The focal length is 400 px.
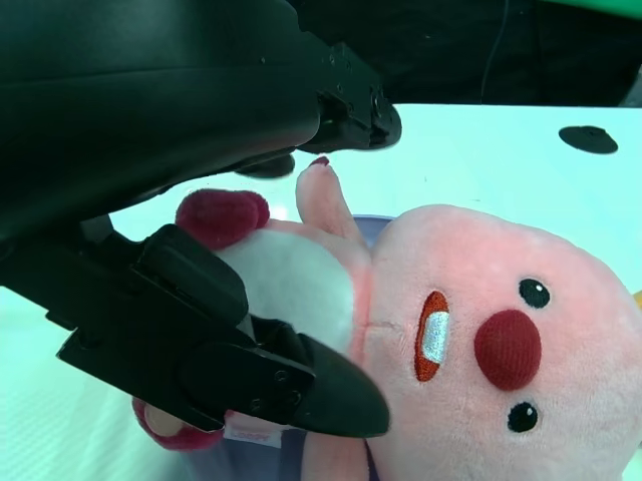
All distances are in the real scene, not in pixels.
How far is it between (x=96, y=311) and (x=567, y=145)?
1.521ft

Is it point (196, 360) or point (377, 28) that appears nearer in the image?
point (196, 360)

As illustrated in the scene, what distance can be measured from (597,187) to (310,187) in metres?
0.337

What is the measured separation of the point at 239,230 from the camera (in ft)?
0.378

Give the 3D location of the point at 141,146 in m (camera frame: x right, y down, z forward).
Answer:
(-0.028, -0.014, 0.061)

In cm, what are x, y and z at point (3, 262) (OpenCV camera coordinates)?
(-5.5, 0.4, 6.7)

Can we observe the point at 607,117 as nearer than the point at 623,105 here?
Yes

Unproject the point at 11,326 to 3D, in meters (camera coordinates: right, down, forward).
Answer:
(-0.180, 0.049, 0.225)

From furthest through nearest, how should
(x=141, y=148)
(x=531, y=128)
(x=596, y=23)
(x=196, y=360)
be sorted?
(x=596, y=23)
(x=531, y=128)
(x=196, y=360)
(x=141, y=148)

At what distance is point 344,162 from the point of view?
37.0cm

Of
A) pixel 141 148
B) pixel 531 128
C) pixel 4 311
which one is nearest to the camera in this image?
pixel 141 148

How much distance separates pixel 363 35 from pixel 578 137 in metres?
0.404

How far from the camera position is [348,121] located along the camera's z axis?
115 millimetres

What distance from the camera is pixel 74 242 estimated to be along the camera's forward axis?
0.230 ft

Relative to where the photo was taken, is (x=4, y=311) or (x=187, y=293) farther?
(x=4, y=311)

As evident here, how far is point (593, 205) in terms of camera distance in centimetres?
33.8

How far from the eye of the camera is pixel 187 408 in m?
0.083

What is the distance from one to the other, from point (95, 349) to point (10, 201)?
1.33 inches

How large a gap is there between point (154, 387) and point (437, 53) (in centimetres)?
72.8

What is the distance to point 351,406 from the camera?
0.095 meters

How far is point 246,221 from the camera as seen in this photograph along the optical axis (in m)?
0.116

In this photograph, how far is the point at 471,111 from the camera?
0.464m

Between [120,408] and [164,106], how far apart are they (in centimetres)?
18.8
